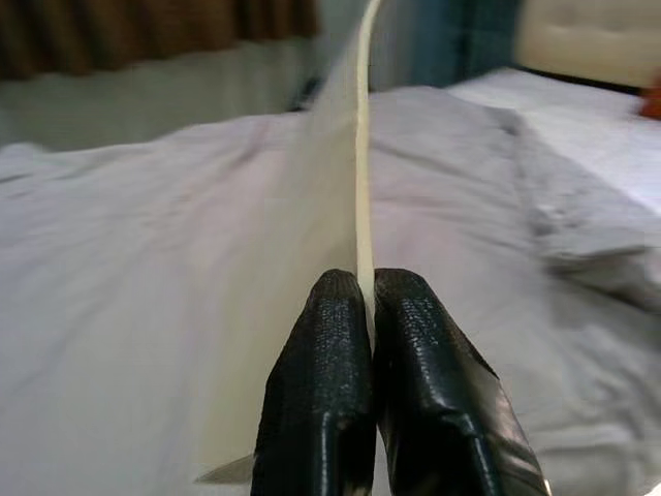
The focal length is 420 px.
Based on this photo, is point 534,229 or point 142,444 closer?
point 142,444

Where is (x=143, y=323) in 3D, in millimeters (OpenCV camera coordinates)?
(-243, 93, 536)

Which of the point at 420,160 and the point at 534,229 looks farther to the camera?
the point at 420,160

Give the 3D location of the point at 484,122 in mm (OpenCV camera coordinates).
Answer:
(385, -325, 1049)

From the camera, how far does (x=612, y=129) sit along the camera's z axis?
1032mm

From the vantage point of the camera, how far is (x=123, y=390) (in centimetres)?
45.5

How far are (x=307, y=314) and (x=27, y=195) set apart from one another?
1.011m

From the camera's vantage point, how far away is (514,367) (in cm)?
47.5

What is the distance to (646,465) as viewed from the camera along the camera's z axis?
1.552 ft

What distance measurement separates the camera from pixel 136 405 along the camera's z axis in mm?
438

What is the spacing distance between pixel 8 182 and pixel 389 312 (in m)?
1.085

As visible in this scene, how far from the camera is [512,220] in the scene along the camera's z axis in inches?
27.27

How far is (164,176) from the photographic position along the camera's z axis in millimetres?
889

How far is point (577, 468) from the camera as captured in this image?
42.6cm

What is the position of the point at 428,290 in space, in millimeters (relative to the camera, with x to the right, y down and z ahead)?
(18, 7, 78)

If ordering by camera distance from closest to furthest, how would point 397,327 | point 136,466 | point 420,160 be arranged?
point 397,327
point 136,466
point 420,160

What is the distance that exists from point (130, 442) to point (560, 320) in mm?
504

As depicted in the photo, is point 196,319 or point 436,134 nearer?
point 196,319

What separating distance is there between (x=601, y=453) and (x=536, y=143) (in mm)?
676

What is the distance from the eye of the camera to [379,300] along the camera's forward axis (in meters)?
0.080

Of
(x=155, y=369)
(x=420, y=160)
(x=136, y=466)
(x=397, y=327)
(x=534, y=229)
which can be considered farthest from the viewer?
(x=420, y=160)

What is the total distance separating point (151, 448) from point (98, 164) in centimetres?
75.0

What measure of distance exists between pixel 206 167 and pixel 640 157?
948 mm
